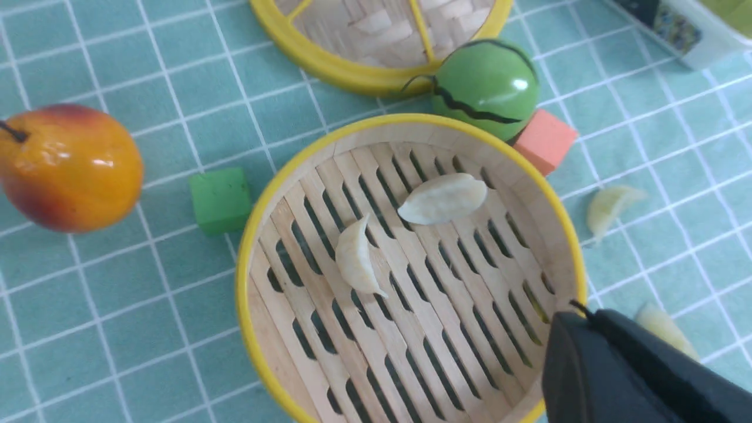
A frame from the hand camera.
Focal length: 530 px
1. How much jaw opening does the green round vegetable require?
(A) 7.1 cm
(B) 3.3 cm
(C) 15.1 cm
(A)
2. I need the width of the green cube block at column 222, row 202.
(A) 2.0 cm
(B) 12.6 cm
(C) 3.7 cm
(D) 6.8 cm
(C)
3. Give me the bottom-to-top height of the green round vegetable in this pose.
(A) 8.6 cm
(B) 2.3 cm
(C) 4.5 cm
(A)
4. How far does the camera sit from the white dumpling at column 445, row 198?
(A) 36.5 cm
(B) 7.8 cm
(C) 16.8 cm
(A)
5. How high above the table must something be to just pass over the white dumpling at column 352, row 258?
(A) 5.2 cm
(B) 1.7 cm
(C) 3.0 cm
(A)
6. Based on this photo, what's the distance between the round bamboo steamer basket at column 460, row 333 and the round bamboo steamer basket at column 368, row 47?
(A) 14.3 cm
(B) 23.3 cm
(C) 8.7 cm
(B)
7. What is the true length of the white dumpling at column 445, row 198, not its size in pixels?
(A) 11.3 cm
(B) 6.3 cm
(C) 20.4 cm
(B)
